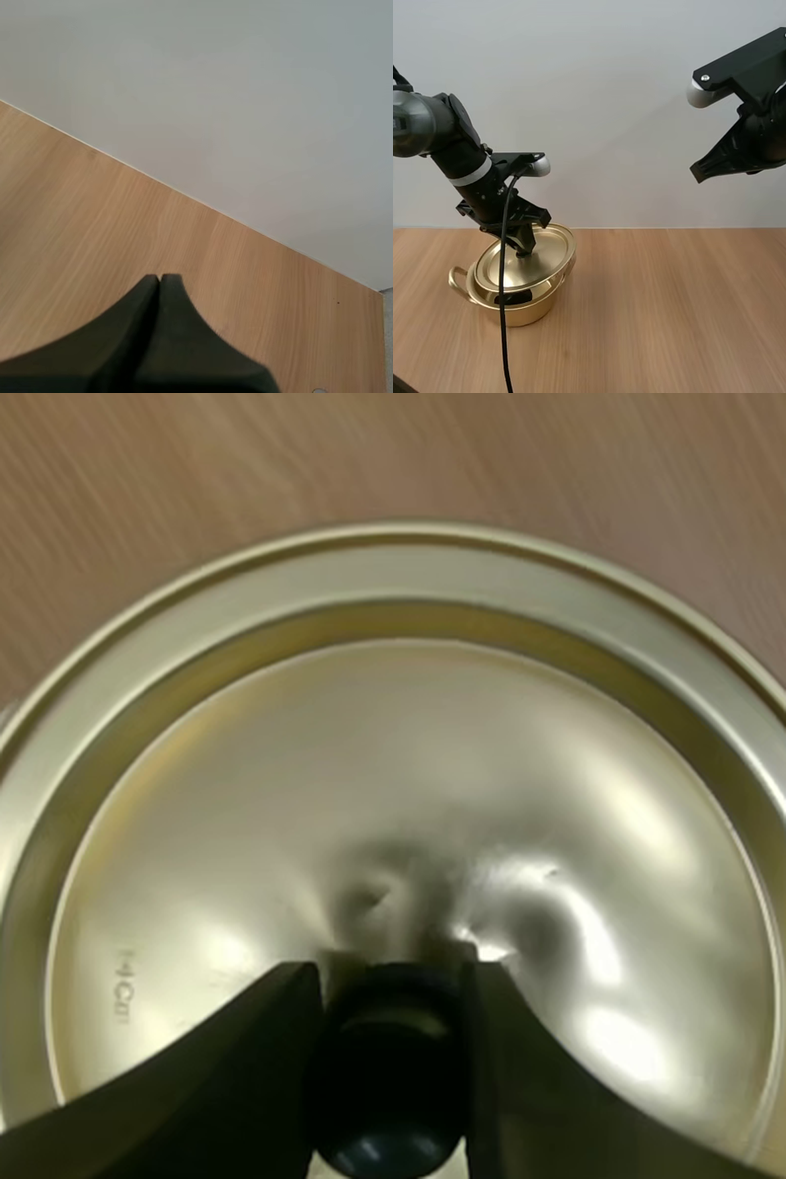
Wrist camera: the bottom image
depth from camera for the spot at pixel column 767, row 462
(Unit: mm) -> roughly 266 millimeters
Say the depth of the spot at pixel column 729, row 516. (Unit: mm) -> roughly 264 millimeters
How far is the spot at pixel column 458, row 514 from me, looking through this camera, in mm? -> roughly 253 millimeters
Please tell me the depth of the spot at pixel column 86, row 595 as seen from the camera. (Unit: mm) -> roughly 238 millimeters
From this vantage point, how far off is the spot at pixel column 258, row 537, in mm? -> roughly 244 millimeters
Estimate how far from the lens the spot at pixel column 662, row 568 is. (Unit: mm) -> roughly 260 millimeters
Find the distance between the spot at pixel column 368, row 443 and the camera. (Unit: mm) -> roughly 250 millimeters
